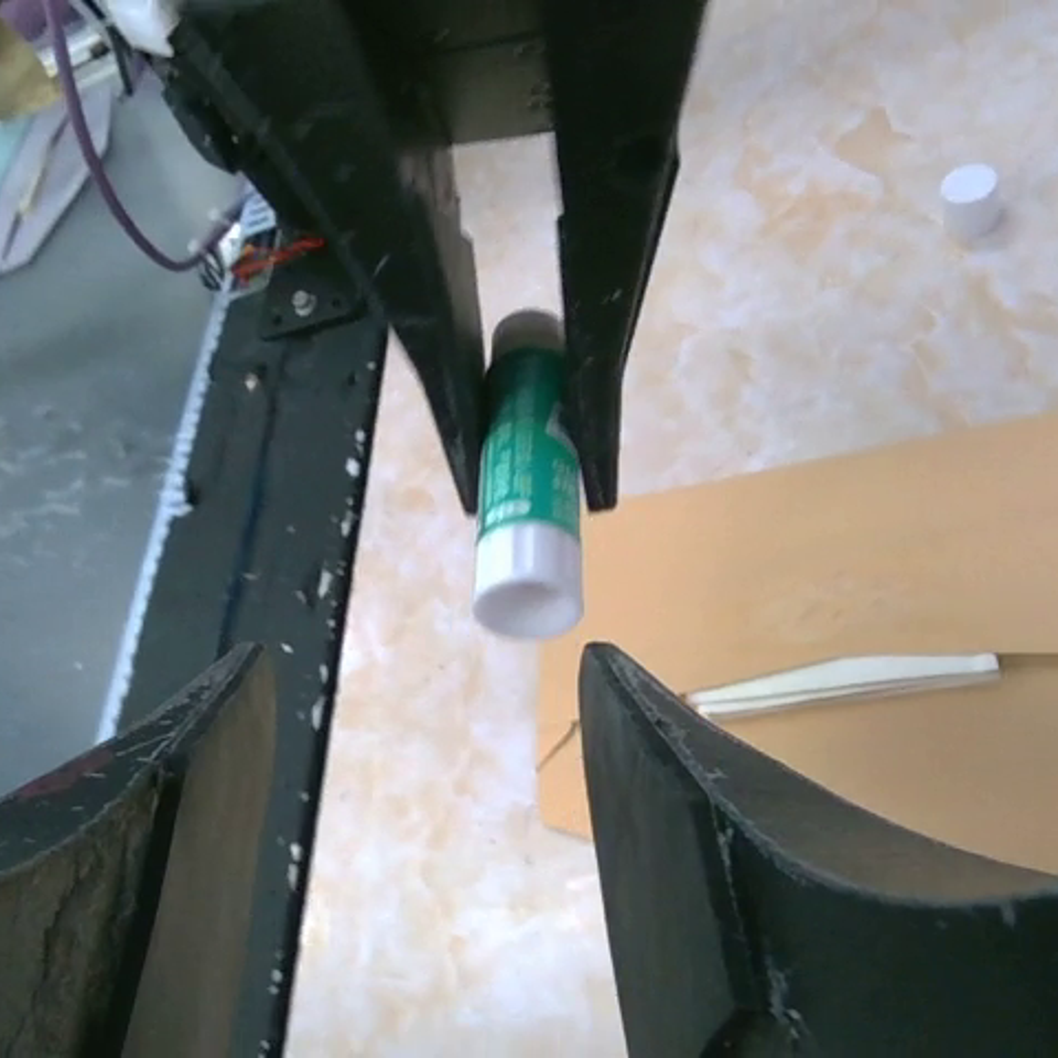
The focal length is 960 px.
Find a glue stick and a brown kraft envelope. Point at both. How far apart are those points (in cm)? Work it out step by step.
Glue stick: at (525, 585), depth ≈ 16.1 cm
Brown kraft envelope: at (1012, 541), depth ≈ 30.8 cm
Difference in the image plane ≈ 17.0 cm
Depth difference = 30.8 - 16.1 = 14.7 cm
Distance = √(difference in the image plane² + depth difference²) = √(17.0² + 14.7²) = 22.5 cm
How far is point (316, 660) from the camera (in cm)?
42.4
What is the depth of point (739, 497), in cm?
36.5
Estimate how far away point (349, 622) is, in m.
0.426
